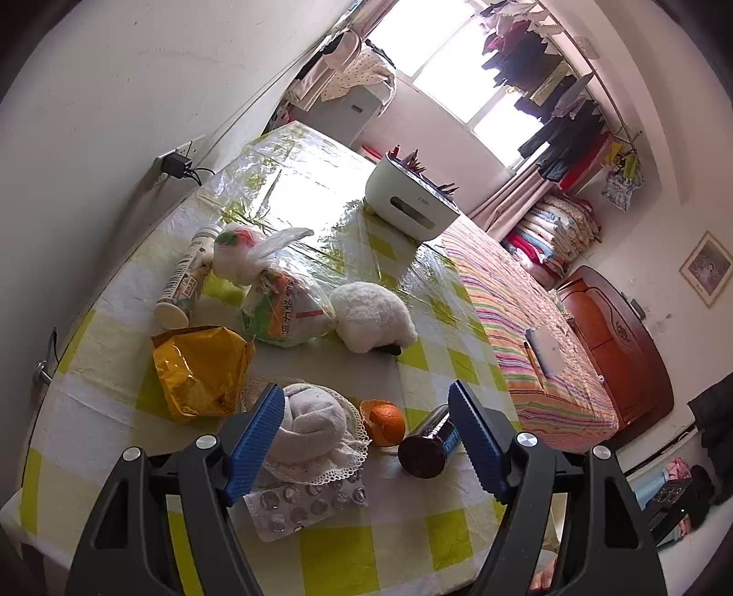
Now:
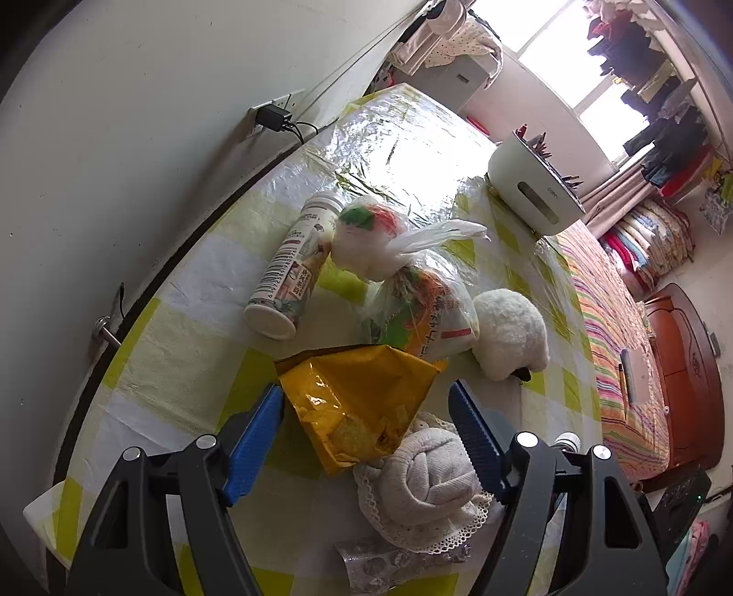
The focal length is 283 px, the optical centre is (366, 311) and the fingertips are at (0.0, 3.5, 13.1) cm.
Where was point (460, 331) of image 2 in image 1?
[312, 312]
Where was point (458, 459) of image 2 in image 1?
[315, 399]
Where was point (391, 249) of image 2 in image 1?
[250, 257]
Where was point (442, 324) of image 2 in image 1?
[295, 307]
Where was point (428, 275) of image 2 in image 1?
[280, 273]
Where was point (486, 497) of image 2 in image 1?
[362, 442]
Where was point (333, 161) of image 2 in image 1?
[219, 201]
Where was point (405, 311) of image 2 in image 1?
[264, 300]
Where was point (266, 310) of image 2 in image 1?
[167, 305]
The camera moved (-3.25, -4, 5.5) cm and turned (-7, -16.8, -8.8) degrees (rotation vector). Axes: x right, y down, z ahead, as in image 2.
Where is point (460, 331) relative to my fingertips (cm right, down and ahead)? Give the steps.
In image 1: (312, 312)
Lens distortion: too large to triangulate
Estimated depth: about 16.7 cm
Right of the camera: about 5.8 cm
Down from the camera: about 1.2 cm
Offset = (right, down, depth) - fingertips = (5.8, 1.2, 16.7) - (0.0, 3.5, 13.1) = (5.8, -2.3, 3.6) cm
Would closing now pinch that exact spot? no
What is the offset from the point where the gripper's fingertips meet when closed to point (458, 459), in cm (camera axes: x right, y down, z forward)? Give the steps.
In image 1: (315, 399)
Lens distortion: too large to triangulate
Estimated depth: about 11.8 cm
Right of the camera: about 4.5 cm
Down from the camera: about 7.2 cm
Offset = (right, down, depth) - fingertips = (4.5, 7.2, 11.8) - (0.0, 3.5, 13.1) = (4.5, 3.7, -1.3) cm
Would closing now pinch that exact spot? no
